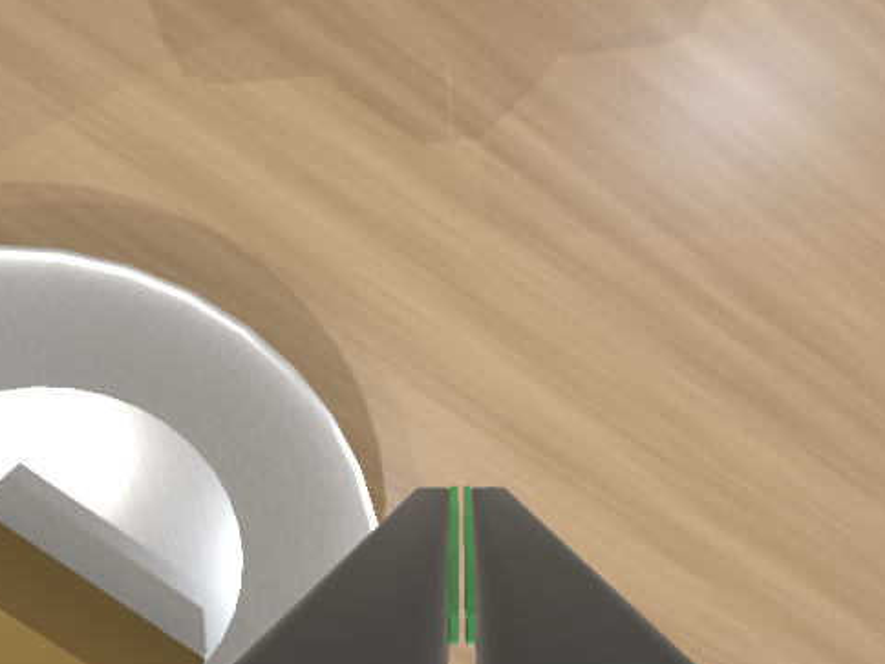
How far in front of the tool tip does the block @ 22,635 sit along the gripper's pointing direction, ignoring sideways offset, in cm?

about 3.6 cm

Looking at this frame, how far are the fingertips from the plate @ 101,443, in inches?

about 4.8 in

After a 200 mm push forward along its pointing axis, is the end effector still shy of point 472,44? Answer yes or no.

no

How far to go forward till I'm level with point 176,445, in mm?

about 73 mm

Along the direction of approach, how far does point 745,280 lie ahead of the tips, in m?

about 0.104 m

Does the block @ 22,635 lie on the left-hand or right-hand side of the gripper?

left

